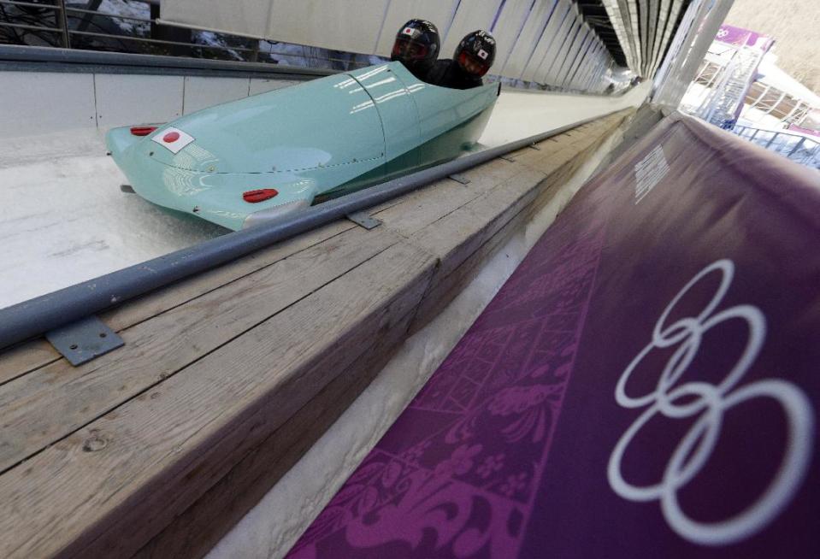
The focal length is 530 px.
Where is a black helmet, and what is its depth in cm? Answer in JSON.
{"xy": [416, 46], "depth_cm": 272.1}
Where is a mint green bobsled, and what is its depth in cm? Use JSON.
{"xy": [301, 144], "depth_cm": 196.2}
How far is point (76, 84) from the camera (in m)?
2.45
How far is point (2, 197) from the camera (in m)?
1.73
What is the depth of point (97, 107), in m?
2.55
